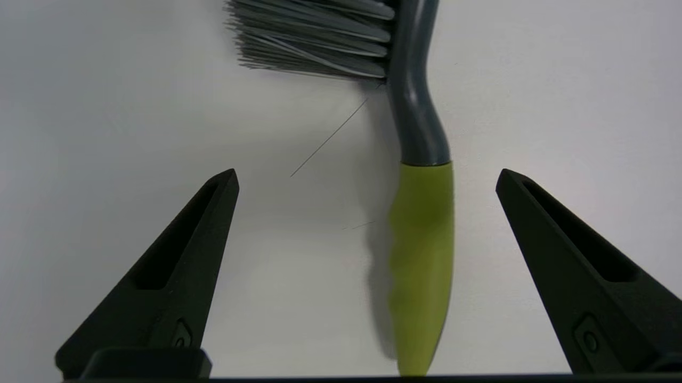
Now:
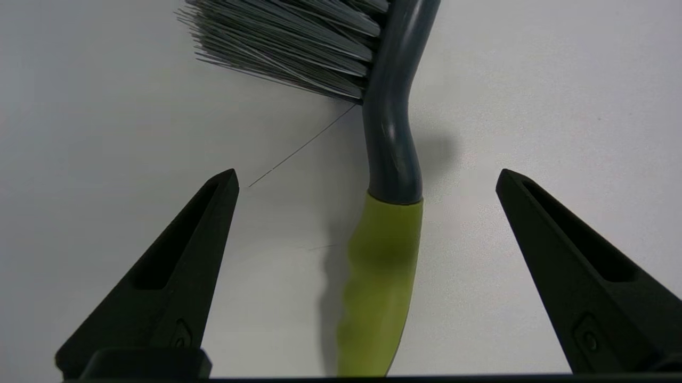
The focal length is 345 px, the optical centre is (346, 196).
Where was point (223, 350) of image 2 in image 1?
[283, 334]
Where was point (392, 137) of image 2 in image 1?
[414, 103]
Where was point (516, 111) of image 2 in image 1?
[527, 72]
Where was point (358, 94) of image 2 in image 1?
[381, 74]
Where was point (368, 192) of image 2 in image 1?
[401, 162]
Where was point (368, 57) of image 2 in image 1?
[387, 38]
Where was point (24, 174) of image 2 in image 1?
[99, 191]
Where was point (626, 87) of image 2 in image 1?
[632, 33]
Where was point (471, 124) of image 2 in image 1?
[487, 90]
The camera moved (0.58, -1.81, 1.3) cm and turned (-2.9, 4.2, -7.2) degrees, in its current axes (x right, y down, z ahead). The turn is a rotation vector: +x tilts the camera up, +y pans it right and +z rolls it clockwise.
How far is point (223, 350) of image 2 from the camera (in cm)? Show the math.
Match in image 1: (283, 334)
Lens distortion: small
Without the rotation = (283, 334) rotated by (2.9, -4.2, 7.2) degrees = (242, 306)
Parallax in y = 306 - 350 = -44 px
Pixels from centre = 306 - 196 = 110 px
Depth = (focal length * move down - pixels from centre * move ahead) / parallax = (345 * (-1.81) - 110 * 1.3) / (-44) = (-624.45 - 143) / (-44) = -767.45 / (-44) = 17.4 cm
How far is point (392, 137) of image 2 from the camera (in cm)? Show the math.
Match in image 1: (414, 103)
Lens distortion: small
Without the rotation = (414, 103) rotated by (2.9, -4.2, 7.2) degrees = (401, 93)
Parallax in y = 93 - 137 = -44 px
Pixels from centre = 93 - 196 = -103 px
Depth = (focal length * move down - pixels from centre * move ahead) / parallax = (345 * (-1.81) - (-103) * 1.3) / (-44) = (-624.45 - (-133.9)) / (-44) = -490.55 / (-44) = 11.1 cm
